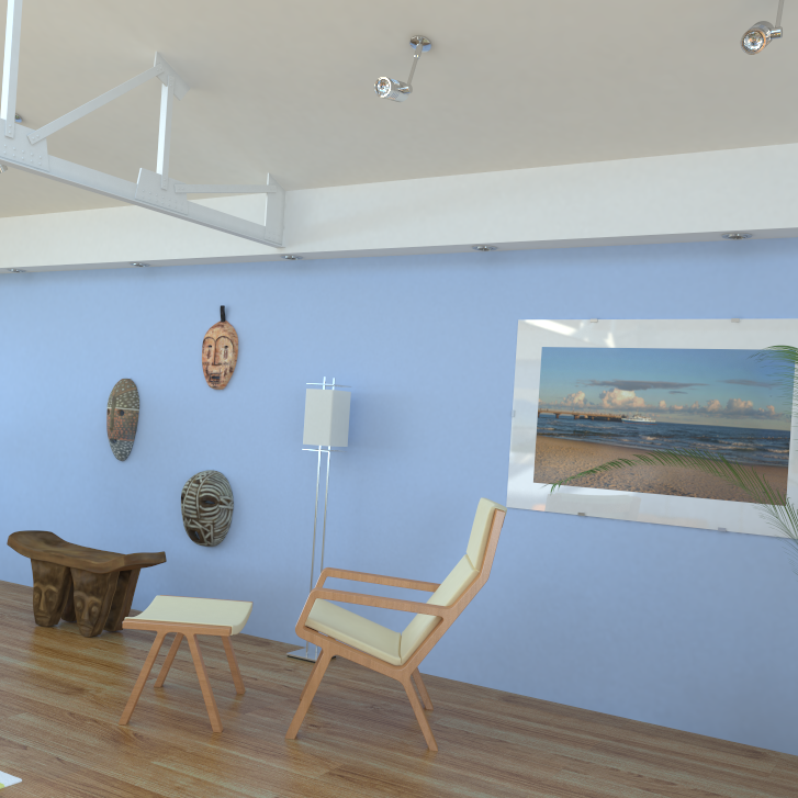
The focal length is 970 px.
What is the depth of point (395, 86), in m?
3.933
